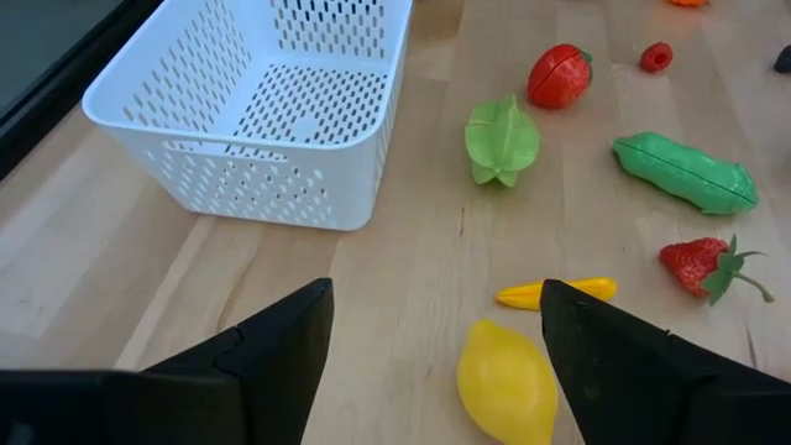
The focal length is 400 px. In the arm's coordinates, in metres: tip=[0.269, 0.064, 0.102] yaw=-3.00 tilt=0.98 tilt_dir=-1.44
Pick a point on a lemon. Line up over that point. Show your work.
Lemon: at (507, 383)
Spot straight below the gripper: (417, 394)
Offset right in the picture ≈ 0.037 m
Offset up in the picture ≈ -0.004 m
Picture right, in the arm's axes = (cos(yaw), sin(yaw)) = (cos(-3.00), sin(-3.00)) = (-0.990, -0.141)
Picture up, in the arm's axes = (-sin(yaw), cos(yaw)) = (0.141, -0.990)
Move = offset right × picture right + offset up × picture up = 0.037 × (-0.990, -0.141) + (-0.004) × (0.141, -0.990) = (-0.037, -0.001) m
Goal = tip + move = (0.269, 0.064) + (-0.037, -0.001) = (0.232, 0.063) m
Length of the move = √((-0.037)² + (-0.001)²) = 0.037 m
Already lined up (within 0.02 m)? 0.037 ≥ 0.02, so no
